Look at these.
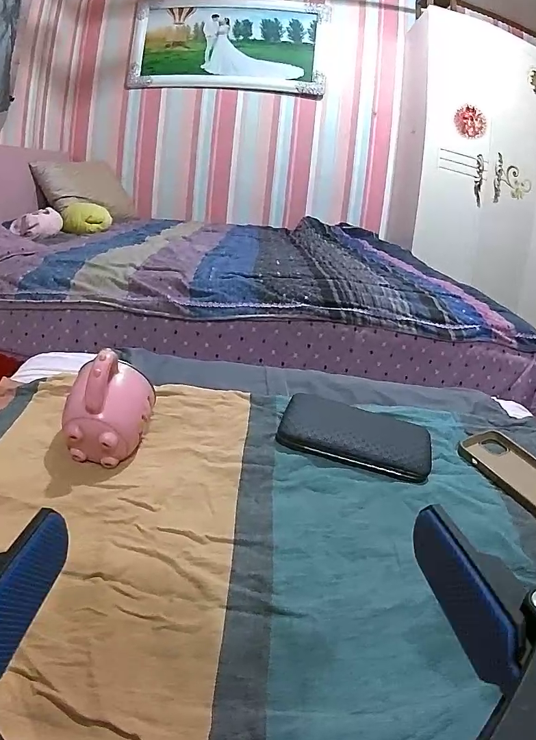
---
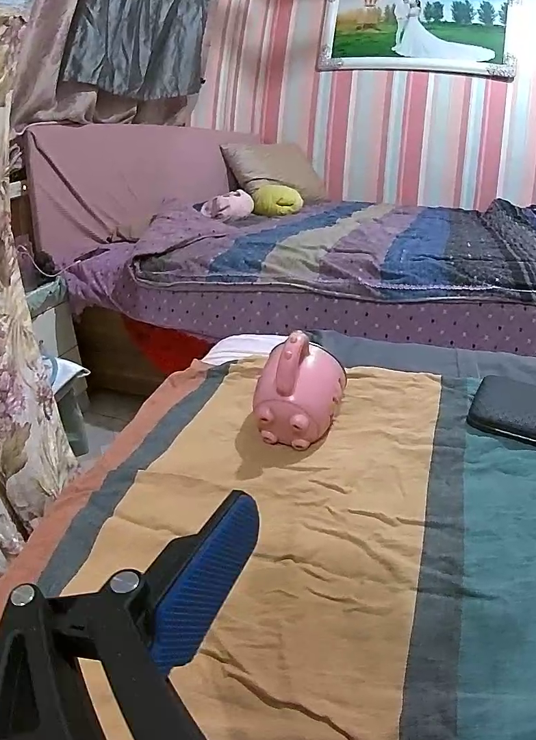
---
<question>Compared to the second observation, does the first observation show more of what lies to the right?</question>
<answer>yes</answer>
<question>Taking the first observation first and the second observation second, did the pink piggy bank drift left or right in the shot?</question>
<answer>right</answer>
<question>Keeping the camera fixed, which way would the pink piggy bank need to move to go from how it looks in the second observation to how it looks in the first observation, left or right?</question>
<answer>left</answer>
